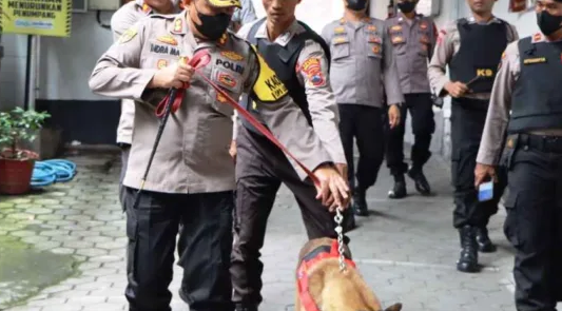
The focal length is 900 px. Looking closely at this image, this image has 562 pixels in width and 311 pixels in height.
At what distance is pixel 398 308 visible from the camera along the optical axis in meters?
3.60

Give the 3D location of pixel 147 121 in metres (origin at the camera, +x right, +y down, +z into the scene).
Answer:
(-0.62, -0.16, 4.20)

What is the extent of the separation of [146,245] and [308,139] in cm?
90

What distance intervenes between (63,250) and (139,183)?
12.1 ft

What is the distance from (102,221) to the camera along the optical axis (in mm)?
8684

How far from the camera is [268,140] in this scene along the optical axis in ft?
16.6

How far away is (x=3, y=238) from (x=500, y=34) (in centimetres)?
452

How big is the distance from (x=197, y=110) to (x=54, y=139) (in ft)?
26.4

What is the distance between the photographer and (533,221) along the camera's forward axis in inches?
200

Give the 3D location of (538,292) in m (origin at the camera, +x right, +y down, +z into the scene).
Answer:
(1.46, 0.78, 5.07)

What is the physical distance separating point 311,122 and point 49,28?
6.98 m

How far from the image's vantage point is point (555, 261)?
17.0ft

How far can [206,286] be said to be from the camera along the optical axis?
168 inches

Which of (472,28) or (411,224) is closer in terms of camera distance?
(472,28)

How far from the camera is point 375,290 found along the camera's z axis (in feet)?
21.6

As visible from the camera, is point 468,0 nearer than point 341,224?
No

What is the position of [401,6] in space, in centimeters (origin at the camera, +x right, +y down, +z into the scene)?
(135, -167, 1008)

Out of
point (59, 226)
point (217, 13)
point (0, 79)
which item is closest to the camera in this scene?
point (217, 13)

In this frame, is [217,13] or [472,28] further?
[472,28]

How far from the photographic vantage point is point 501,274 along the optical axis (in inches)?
277

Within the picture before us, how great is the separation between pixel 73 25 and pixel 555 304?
8839mm

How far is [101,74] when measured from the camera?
159 inches

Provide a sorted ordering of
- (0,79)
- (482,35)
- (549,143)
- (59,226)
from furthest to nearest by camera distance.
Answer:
1. (0,79)
2. (59,226)
3. (482,35)
4. (549,143)
